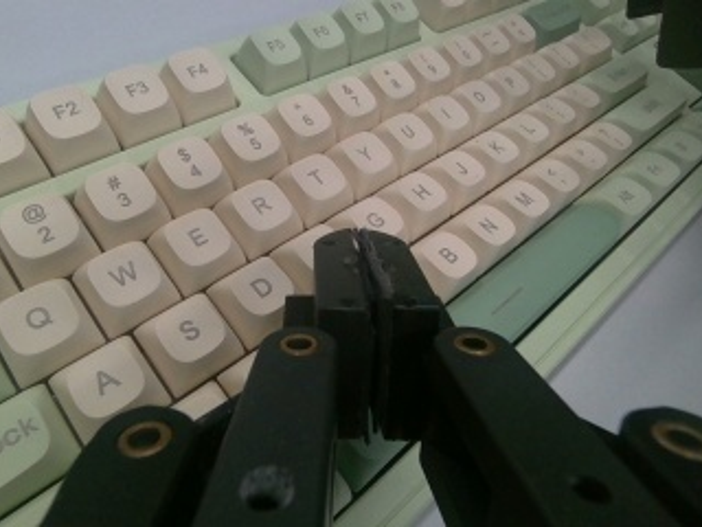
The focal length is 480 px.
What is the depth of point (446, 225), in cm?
13.6
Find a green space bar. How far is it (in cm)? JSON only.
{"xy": [512, 295], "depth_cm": 12.4}
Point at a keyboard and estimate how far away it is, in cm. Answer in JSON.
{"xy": [82, 229], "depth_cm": 10.6}
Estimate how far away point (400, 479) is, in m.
0.098
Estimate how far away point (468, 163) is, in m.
0.146
